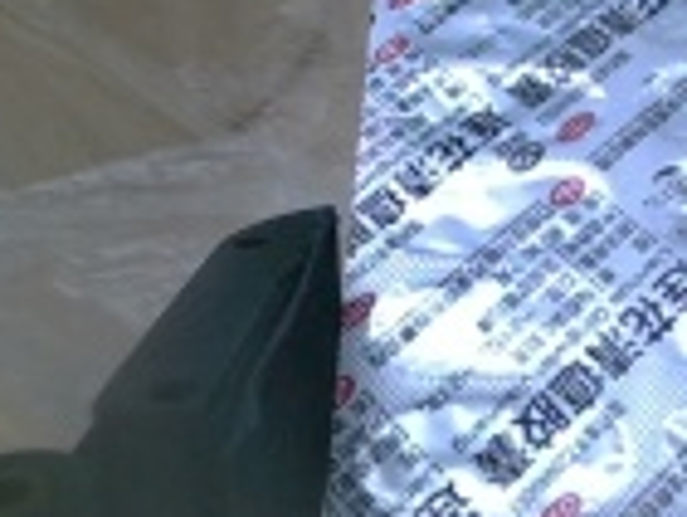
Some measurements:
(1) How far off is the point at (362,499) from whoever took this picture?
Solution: approx. 85mm
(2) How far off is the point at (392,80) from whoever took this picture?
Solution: approx. 101mm
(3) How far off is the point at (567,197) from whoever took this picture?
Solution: approx. 92mm
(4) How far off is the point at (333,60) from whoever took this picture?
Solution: approx. 277mm
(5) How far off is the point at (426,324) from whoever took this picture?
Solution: approx. 89mm
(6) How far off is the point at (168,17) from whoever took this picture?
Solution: approx. 239mm
